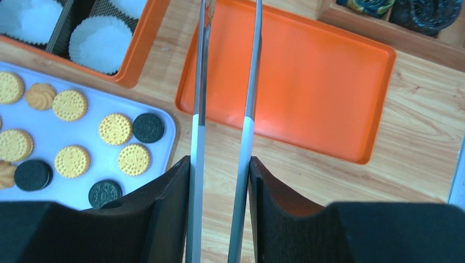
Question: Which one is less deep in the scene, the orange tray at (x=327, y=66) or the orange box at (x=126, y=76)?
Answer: The orange box

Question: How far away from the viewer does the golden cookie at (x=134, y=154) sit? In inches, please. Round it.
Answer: 14 inches

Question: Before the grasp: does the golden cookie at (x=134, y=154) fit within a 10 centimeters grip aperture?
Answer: Yep

